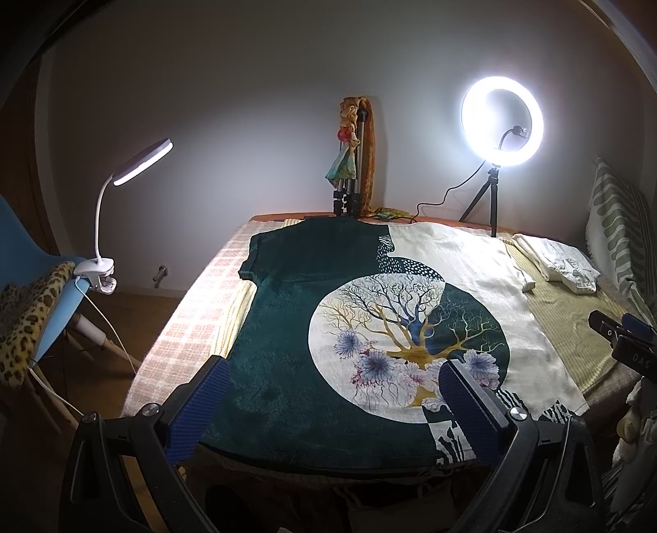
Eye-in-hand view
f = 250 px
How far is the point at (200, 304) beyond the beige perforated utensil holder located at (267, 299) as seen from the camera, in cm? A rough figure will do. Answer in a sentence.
I can't answer that: there isn't a beige perforated utensil holder in the photo.
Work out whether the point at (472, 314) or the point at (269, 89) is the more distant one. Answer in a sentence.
The more distant is the point at (269, 89).
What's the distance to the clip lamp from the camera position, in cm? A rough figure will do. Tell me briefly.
21 cm from the camera.
